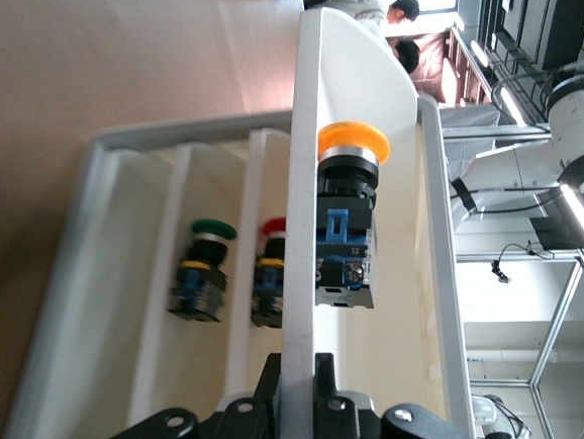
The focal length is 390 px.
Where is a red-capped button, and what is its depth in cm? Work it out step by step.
Location: (270, 279)
Edge pixels: (265, 326), (271, 218)
Size in pixels = sqrt((271 - 265)^2 + (326 - 218)^2) = 108 px
Actual size: about 8.0 cm
Distance from the camera = focal length * actual size / size in pixels = 390 * 8.0 / 108 = 28.9 cm
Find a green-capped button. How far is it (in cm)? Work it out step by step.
Location: (202, 273)
Edge pixels: (193, 320), (211, 220)
Size in pixels = sqrt((211 - 193)^2 + (320 - 220)^2) = 102 px
Actual size: about 7.9 cm
Distance from the camera = focal length * actual size / size in pixels = 390 * 7.9 / 102 = 30.2 cm
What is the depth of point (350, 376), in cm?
27.6
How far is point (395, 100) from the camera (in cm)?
27.0
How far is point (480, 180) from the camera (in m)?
0.783
